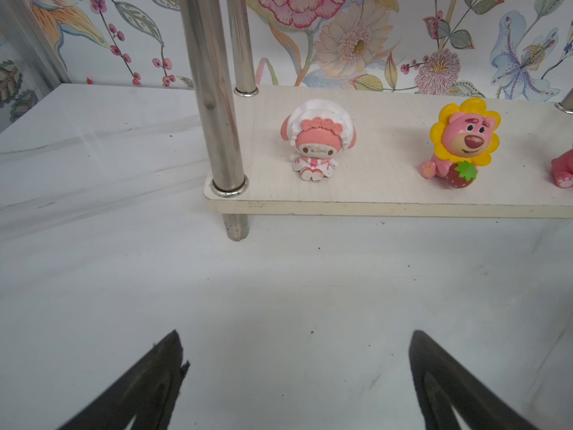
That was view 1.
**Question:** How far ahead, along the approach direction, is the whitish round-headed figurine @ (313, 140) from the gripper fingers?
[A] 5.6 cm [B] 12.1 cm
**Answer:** [B]

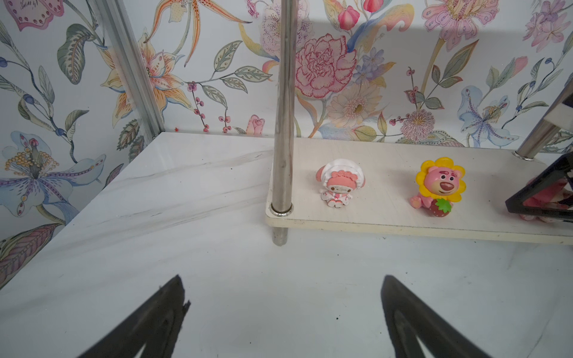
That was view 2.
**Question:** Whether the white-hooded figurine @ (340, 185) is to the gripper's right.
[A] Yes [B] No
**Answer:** [A]

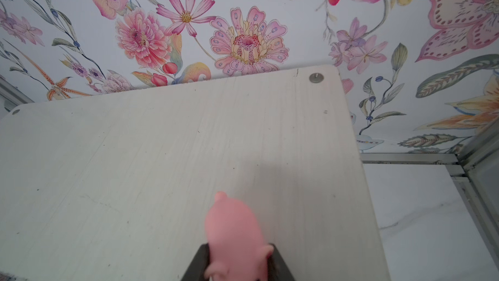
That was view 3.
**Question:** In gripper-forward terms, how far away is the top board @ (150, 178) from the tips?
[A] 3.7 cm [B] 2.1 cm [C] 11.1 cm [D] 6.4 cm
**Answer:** [D]

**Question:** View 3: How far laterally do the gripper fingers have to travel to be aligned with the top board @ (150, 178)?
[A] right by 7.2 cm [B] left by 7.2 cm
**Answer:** [B]

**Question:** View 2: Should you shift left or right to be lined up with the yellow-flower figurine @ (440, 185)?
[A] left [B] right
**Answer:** [B]

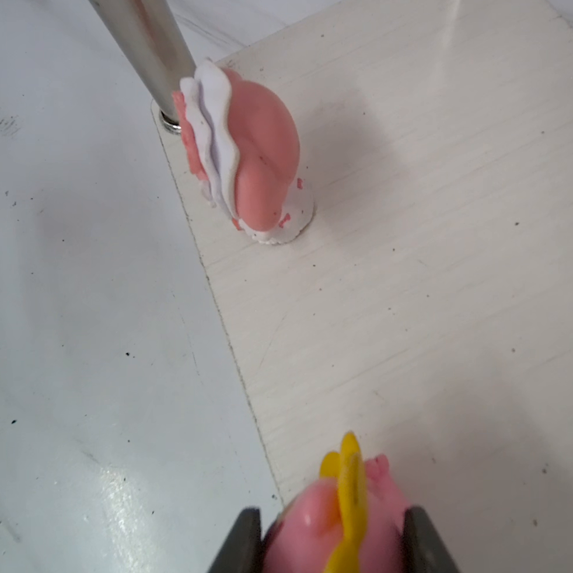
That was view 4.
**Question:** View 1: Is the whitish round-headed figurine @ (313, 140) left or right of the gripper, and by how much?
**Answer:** Right by 1.2 cm

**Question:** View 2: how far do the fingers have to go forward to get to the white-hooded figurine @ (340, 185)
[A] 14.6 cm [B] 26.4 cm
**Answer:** [A]

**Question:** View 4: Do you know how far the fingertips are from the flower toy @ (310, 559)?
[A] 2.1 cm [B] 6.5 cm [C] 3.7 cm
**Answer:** [A]

